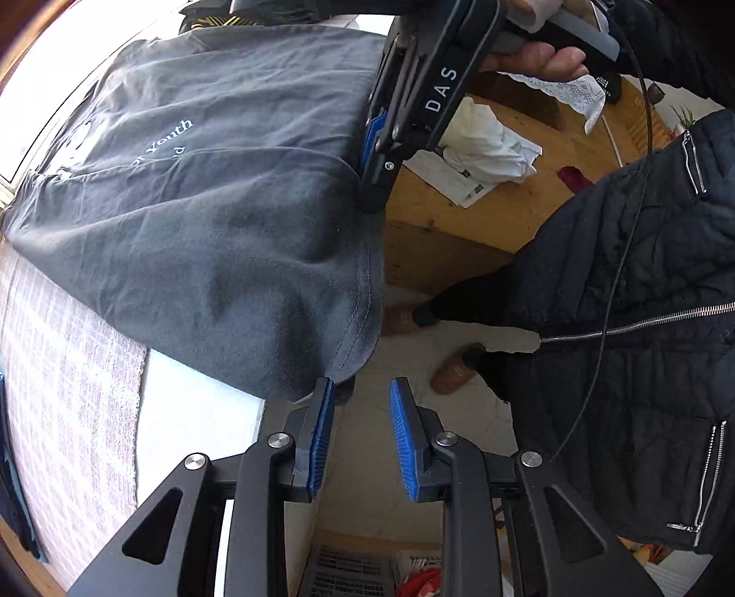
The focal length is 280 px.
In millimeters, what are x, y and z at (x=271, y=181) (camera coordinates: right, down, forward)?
(-54, -75, 145)

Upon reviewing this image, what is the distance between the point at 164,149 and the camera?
15.2cm

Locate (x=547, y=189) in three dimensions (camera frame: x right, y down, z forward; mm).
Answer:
(608, -404, 735)

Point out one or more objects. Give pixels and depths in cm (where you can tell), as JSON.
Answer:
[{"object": "dark grey T-shirt", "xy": [206, 206], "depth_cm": 13.8}, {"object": "black quilted jacket", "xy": [643, 321]}, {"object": "white sheet", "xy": [193, 404]}, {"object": "pale checked blanket", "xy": [60, 367]}]

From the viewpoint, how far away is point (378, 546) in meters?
0.912

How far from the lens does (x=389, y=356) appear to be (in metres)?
1.076

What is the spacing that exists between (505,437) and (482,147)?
118.5cm

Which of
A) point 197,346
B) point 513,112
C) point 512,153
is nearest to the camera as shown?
point 197,346

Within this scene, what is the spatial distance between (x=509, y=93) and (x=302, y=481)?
4.470 feet

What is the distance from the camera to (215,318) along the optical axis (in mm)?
132

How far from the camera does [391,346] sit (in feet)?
3.539

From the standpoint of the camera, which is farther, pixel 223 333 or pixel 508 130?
pixel 508 130

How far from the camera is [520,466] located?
6.4 cm

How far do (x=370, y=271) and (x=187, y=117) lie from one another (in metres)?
0.202

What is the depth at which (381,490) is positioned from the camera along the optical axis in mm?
1015

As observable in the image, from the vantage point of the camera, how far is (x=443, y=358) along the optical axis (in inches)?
42.02

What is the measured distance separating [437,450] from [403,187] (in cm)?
73.1

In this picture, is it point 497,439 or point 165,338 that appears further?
point 497,439
